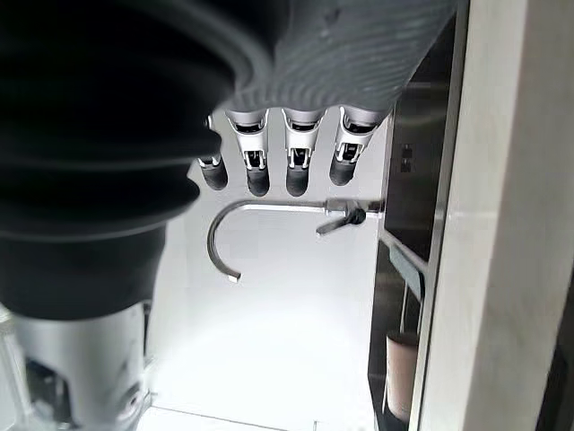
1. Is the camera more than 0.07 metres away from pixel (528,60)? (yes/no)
Yes.
